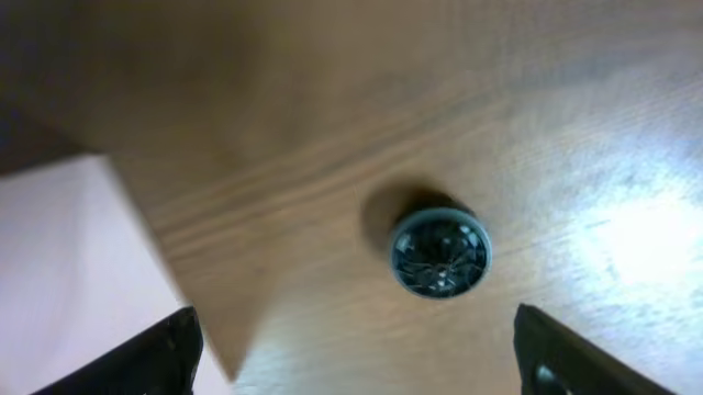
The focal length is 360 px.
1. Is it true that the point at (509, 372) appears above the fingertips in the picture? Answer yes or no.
No.
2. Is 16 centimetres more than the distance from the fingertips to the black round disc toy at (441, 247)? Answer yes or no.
Yes.
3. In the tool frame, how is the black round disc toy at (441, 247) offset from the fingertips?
Right by 4.5 centimetres, then down by 2.5 centimetres, then forward by 7.8 centimetres.
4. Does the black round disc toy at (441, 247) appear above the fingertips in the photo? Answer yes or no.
Yes.
